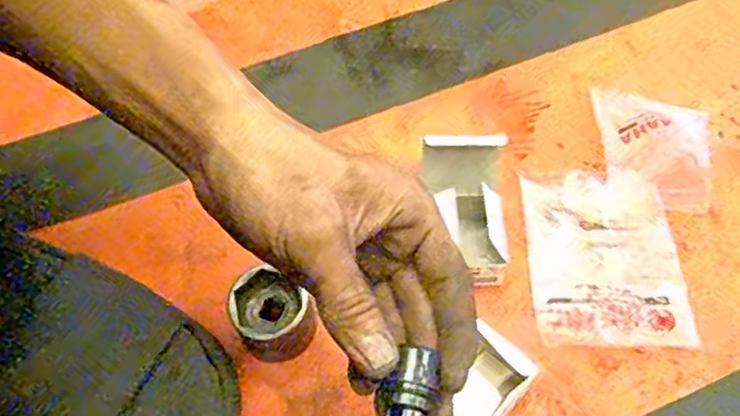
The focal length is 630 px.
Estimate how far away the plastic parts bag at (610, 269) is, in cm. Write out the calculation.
Edges: (520, 178), (698, 346)
Real span ≈ 18.0 cm
Span in pixels = sqrt((698 - 520)^2 + (346 - 178)^2) = 245 px
Distance from the camera = focal length * real span / span in pixels = 630 * 18.0 / 245 = 46.3 cm
